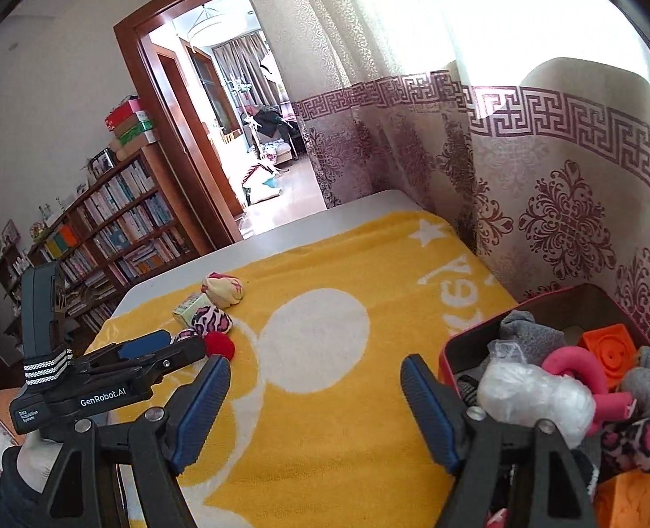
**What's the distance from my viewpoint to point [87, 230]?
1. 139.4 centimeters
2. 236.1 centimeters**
1. 139.4 centimeters

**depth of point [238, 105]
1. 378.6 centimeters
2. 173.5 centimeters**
1. 378.6 centimeters

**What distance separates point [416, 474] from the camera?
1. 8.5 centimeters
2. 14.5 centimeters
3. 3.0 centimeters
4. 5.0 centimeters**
2. 14.5 centimeters

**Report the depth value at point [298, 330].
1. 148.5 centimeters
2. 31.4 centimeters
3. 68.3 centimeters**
2. 31.4 centimeters

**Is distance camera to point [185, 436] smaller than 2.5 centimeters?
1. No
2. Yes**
1. No

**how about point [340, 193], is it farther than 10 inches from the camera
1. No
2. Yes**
2. Yes

